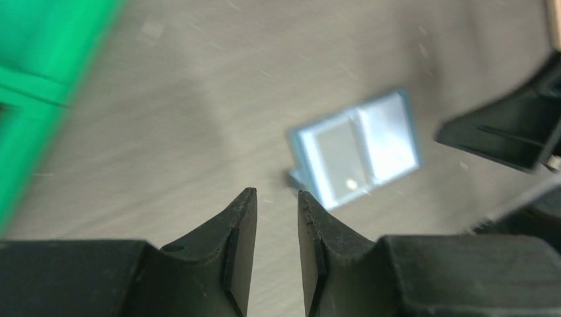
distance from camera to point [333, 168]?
12.7 inches
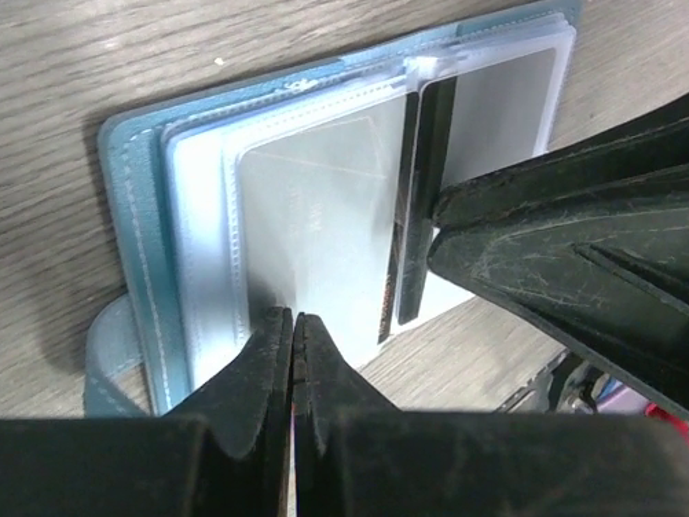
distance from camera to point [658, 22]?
9.8 inches
